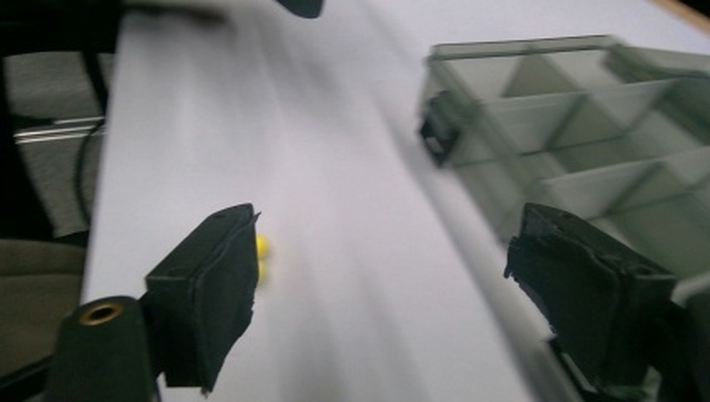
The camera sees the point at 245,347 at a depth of 5 in.
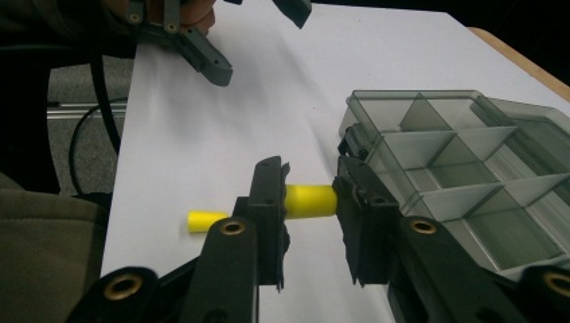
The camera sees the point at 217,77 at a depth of 8 in.
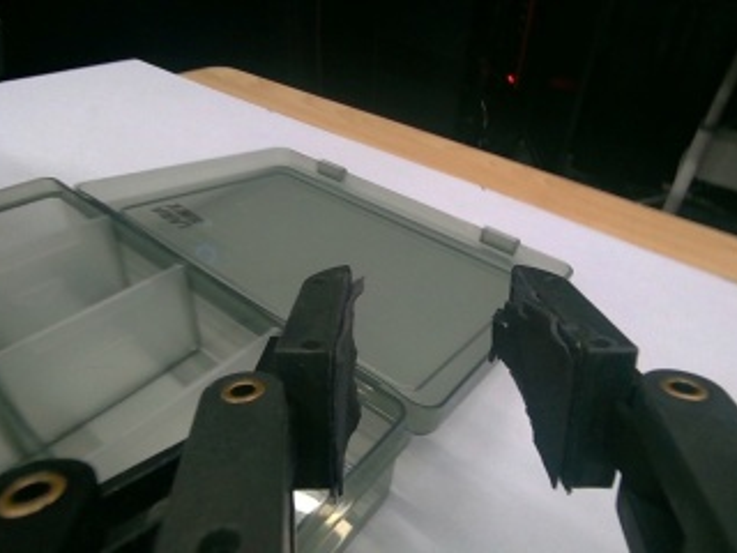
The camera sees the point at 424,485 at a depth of 6 in.
